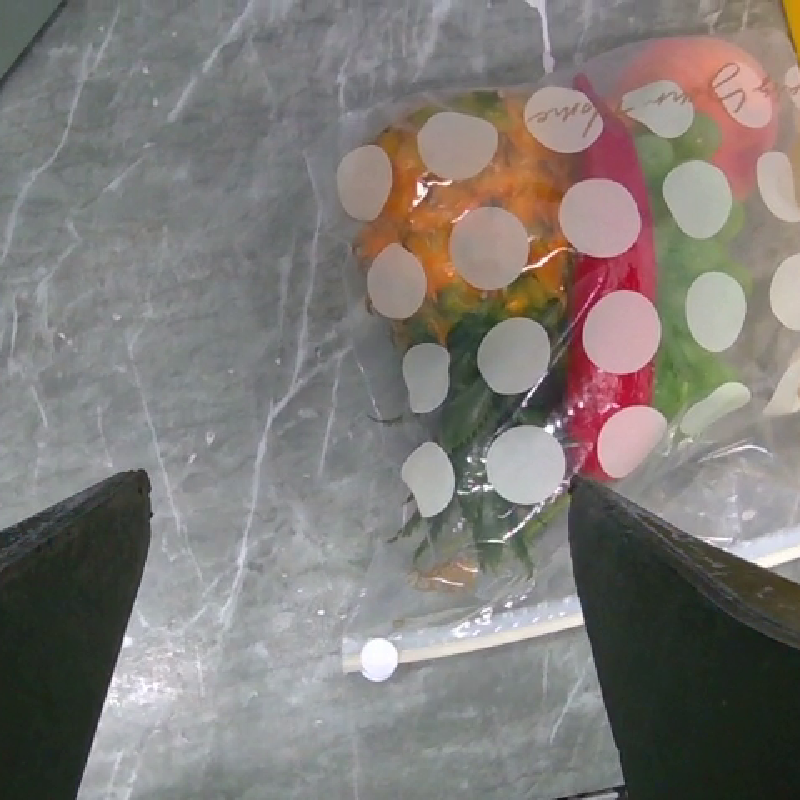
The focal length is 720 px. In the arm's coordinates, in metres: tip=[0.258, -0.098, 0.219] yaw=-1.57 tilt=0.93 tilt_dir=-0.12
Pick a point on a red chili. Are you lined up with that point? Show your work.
Red chili: at (602, 392)
Going straight down, the gripper lands at: (307, 452)
Gap right in the picture ~ 0.101 m
Gap up in the picture ~ 0.027 m
Picture right, in the arm's axes = (cos(yaw), sin(yaw)) = (cos(-1.57), sin(-1.57)) = (0.001, -1.000)
Picture up, in the arm's axes = (-sin(yaw), cos(yaw)) = (1.000, 0.001)
Move = gap right * picture right + gap up * picture up = 0.101 * (0.001, -1.000) + 0.027 * (1.000, 0.001) = (0.027, -0.101) m
New position = tip + move = (0.258, -0.098) + (0.027, -0.101) = (0.285, -0.199) m
Length of the move = sqrt(0.027**2 + (-0.101)**2) = 0.105 m
Lined up (within 0.02 m)? 0.105 >= 0.02, so no
